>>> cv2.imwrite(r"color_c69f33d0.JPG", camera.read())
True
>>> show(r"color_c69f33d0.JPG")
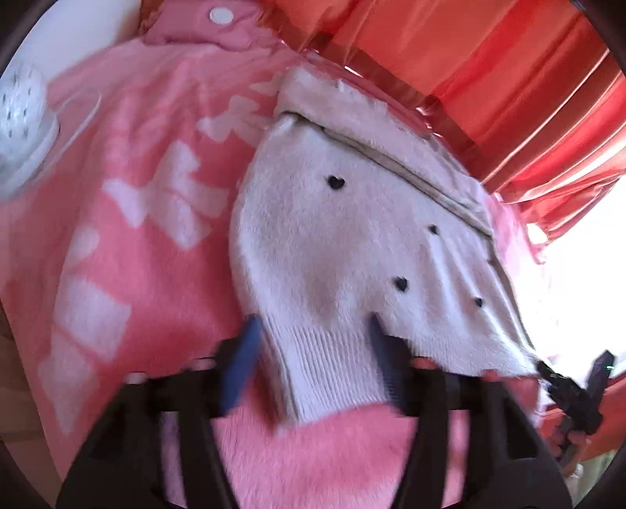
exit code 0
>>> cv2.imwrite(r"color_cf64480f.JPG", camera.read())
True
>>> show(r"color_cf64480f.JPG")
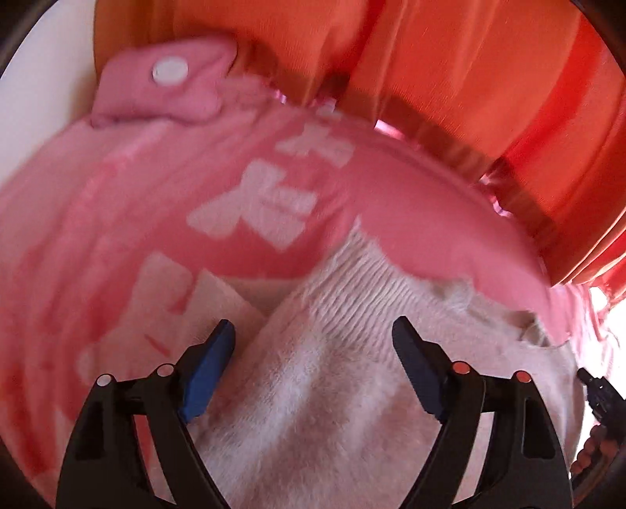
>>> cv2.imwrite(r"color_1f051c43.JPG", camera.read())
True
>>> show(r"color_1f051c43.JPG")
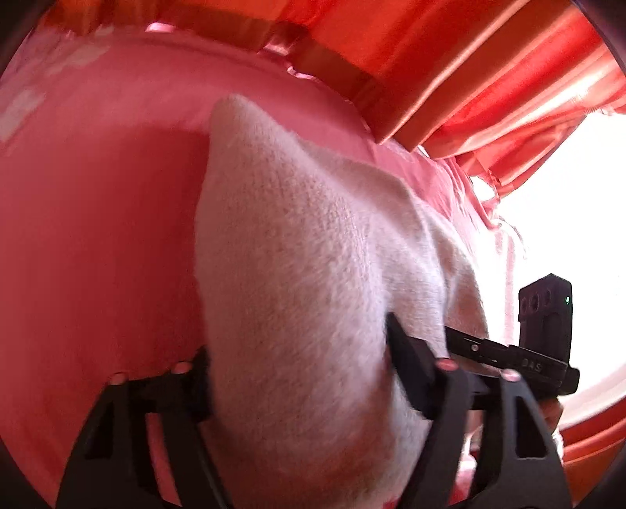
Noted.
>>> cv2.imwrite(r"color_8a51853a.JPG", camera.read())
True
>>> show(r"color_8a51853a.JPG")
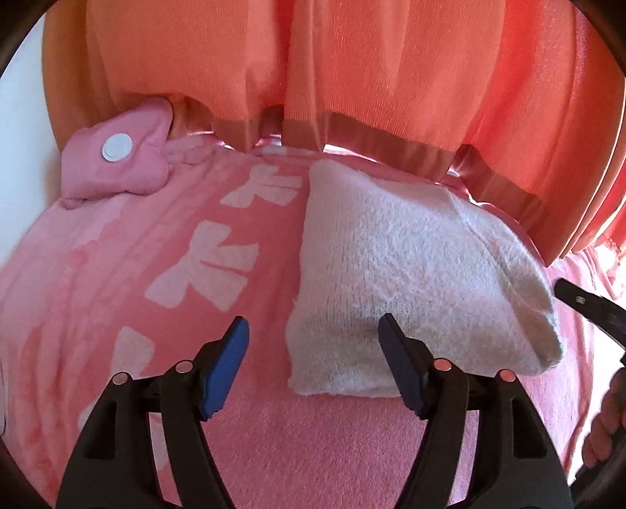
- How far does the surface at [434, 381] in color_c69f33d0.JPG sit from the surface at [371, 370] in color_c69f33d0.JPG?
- I'd say 126 millimeters.
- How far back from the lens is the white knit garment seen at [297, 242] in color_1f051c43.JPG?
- That's 94 millimeters.
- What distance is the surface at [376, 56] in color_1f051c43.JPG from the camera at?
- 289 millimeters.
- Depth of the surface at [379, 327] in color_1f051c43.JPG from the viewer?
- Around 100 millimeters.
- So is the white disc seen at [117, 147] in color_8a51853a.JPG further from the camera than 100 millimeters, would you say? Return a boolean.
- True
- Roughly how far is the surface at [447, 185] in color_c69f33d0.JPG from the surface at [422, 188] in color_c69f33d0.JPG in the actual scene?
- Around 63 millimeters.
